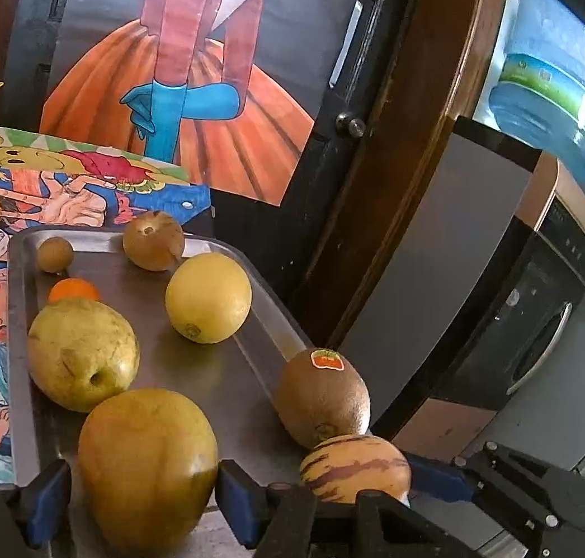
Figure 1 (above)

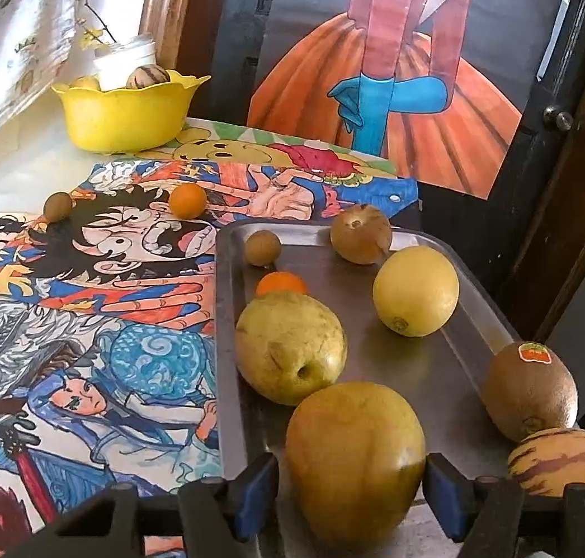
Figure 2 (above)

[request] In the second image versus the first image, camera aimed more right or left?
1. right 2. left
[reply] 2. left
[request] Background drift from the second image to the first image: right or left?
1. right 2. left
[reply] 2. left
